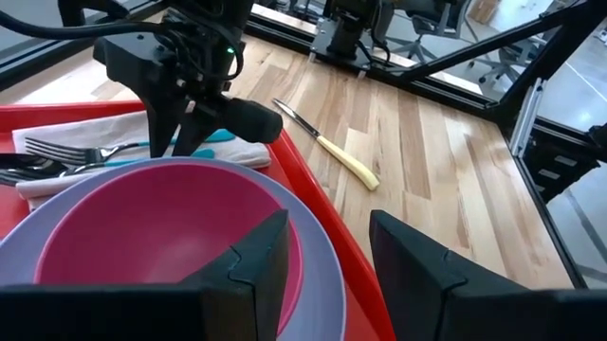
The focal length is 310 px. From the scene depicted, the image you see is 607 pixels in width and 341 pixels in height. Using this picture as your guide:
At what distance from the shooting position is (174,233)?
248mm

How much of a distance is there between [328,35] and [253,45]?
16.5 cm

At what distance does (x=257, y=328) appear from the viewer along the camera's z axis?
0.064m

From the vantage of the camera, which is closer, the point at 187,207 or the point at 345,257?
the point at 187,207

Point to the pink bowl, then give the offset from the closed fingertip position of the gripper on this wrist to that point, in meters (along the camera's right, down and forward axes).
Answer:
(162, 236), offset (-0.123, 0.030, 0.133)

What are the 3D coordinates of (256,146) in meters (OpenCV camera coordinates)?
(-0.061, -0.034, 0.386)

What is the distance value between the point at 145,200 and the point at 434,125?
51.6 cm

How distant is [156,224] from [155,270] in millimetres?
35

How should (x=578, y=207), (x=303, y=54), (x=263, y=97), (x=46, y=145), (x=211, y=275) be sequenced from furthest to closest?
(x=578, y=207)
(x=303, y=54)
(x=263, y=97)
(x=46, y=145)
(x=211, y=275)

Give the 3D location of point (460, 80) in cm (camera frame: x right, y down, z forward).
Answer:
(36.6, -21.9, 72.0)

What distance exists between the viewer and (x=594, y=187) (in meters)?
2.404

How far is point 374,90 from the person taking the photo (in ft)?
2.014

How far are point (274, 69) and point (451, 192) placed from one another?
0.369m

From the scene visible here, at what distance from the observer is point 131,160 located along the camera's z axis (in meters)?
0.324

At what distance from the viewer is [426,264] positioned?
0.067m

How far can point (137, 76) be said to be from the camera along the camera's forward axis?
0.255 m

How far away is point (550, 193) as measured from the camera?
72.2 cm

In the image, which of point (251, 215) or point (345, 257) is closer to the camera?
point (251, 215)
